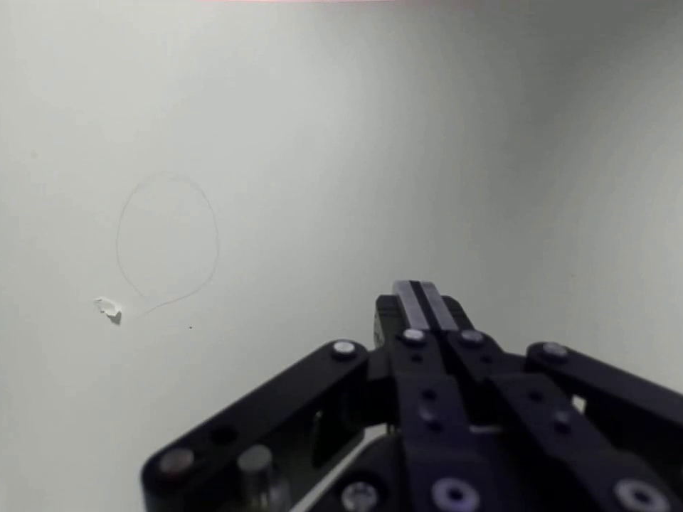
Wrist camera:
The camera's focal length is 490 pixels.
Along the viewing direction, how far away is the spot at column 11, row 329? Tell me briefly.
Along the camera's viewing axis, the spot at column 11, row 329 is 0.384m out.
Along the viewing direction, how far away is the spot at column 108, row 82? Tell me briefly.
Along the camera's viewing axis, the spot at column 108, row 82 is 0.328m out.
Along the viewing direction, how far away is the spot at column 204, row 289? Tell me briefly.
Along the camera's viewing axis, the spot at column 204, row 289 is 0.341m out.
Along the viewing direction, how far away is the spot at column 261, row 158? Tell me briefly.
Along the camera's viewing axis, the spot at column 261, row 158 is 0.316m out.
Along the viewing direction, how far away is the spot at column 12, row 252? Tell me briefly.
Along the camera's viewing axis, the spot at column 12, row 252 is 0.370m out.
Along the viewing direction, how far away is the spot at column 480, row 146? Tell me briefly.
Along the camera's viewing axis, the spot at column 480, row 146 is 0.288m out.
